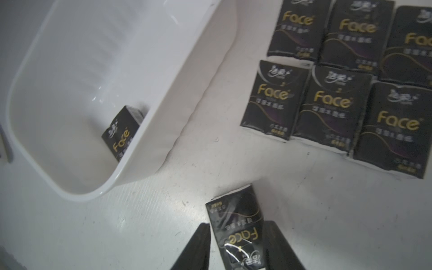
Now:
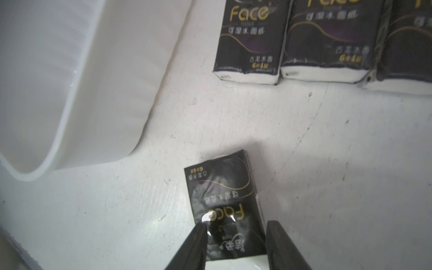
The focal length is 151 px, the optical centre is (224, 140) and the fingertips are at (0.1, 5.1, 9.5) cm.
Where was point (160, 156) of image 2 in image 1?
[179, 180]
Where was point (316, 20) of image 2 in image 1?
[319, 112]
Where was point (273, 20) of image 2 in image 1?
[290, 102]
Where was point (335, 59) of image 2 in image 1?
[328, 141]
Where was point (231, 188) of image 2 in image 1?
[246, 215]
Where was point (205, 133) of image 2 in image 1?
[223, 168]
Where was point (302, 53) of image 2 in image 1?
[308, 131]
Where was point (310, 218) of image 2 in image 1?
[301, 245]
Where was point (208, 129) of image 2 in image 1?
[227, 165]
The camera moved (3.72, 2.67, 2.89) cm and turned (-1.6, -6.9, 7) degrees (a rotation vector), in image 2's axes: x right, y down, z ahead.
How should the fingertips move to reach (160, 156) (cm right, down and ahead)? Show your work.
Match in image 1: (179, 180)
Lens distortion: small
Corrected for the turn = (179, 180) rotated by (1.6, 6.9, -7) degrees = (203, 178)
Shift in x = 203 - 160 = 43 px
Pixels from centre = 203 - 224 = -21 px
Depth = (focal length * move right - pixels from centre * move ahead) / shift = (151 * 3.72 - (-21) * 2.89) / 43 = (561.72 - (-60.69)) / 43 = 622.41 / 43 = 14.5 cm
Right of the camera ~ -6.3 cm
Down from the camera ~ 1.4 cm
From the fingertips = (right, down, depth) - fingertips = (-6.3, 1.4, 14.5) - (0.1, 5.1, 9.5) = (-6.4, -3.7, 5.0) cm
Would the fingertips close on that exact spot? no
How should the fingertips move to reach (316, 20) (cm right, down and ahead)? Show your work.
Match in image 1: (319, 112)
Lens distortion: small
Corrected for the turn = (319, 112) rotated by (1.6, 6.9, -7) degrees = (342, 91)
Shift in y = 91 - 20 = 71 px
Pixels from centre = 91 - 140 = -49 px
Depth = (focal length * move down - pixels from centre * move ahead) / shift = (151 * 2.67 - (-49) * 2.89) / 71 = (403.17 - (-141.61)) / 71 = 544.78 / 71 = 7.7 cm
Right of the camera ~ 4.6 cm
Down from the camera ~ -5.7 cm
From the fingertips = (right, down, depth) - fingertips = (4.6, -5.7, 7.7) - (0.1, 5.1, 9.5) = (4.5, -10.8, -1.8) cm
Would the fingertips close on that exact spot? no
